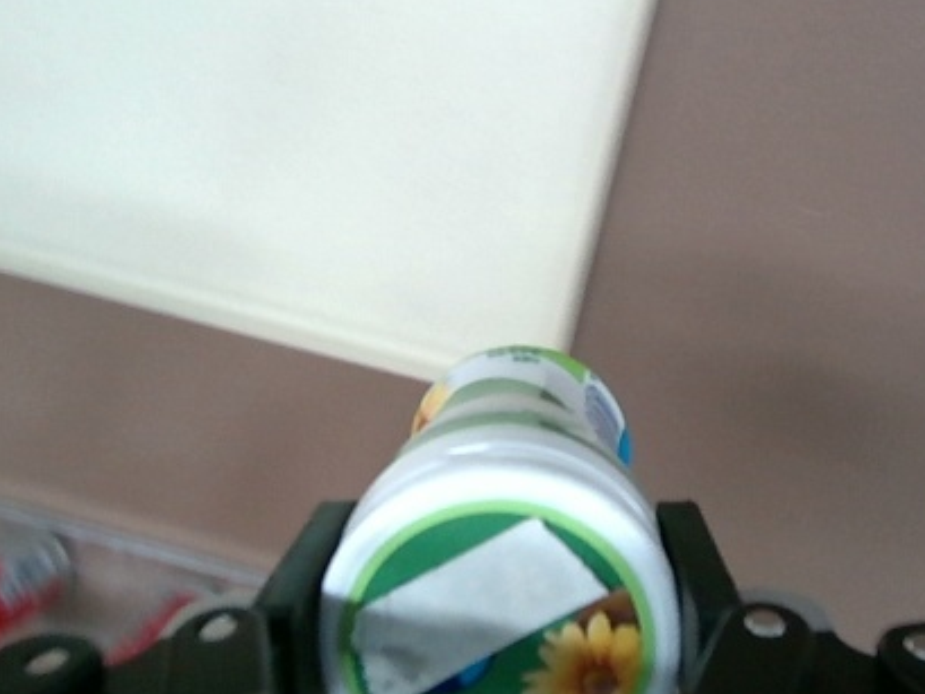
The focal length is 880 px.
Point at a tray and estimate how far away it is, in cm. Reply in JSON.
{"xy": [263, 71], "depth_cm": 46.9}
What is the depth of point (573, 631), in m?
0.124
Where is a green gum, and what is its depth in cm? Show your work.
Location: (505, 593)
Endpoints: (331, 559), (666, 559)
Apparent size = 666 - 331 = 335 px
Real size: about 4.8 cm
Depth = focal length * real size / apparent size = 880 * 4.8 / 335 = 12.6 cm
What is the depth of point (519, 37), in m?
0.455
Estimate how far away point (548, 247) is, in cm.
47.7
